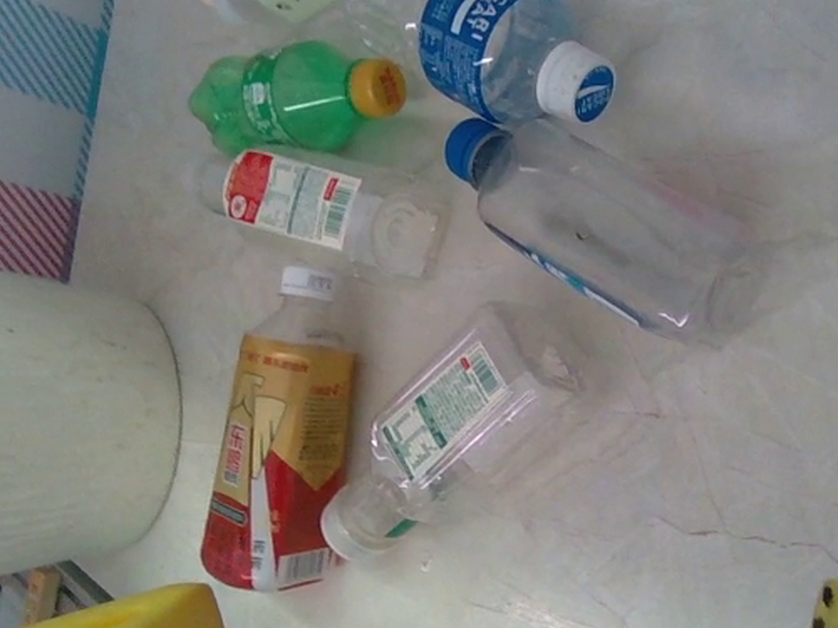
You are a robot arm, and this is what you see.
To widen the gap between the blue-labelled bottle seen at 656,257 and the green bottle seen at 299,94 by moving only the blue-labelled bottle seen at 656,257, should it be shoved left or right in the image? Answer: right
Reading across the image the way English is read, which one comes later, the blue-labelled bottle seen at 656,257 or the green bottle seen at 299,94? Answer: the blue-labelled bottle
